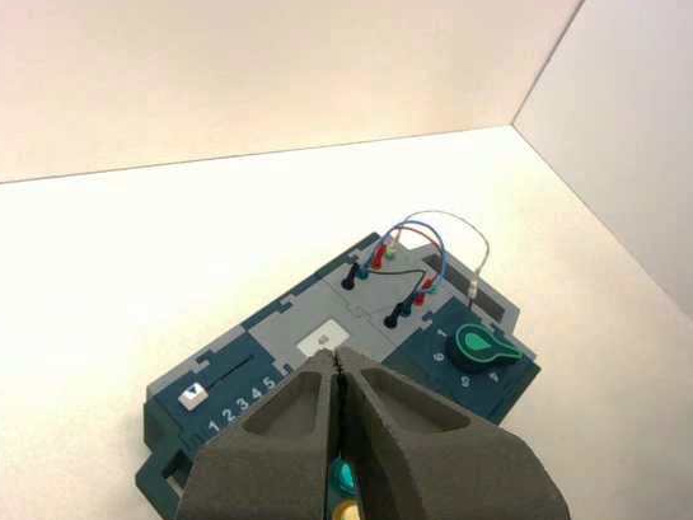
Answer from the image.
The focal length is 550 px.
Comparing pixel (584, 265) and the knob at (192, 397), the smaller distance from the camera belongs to the knob at (192, 397).
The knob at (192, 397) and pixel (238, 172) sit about 39.5 cm from each other.
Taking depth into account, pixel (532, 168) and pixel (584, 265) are 20.4 cm apart.
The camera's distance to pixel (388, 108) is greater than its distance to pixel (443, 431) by 73.1 cm.
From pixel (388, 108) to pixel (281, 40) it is 22.3 cm.
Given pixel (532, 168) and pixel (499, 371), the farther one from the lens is pixel (532, 168).
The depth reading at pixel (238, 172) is 73.7 cm.
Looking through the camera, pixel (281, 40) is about 64.7 cm away.
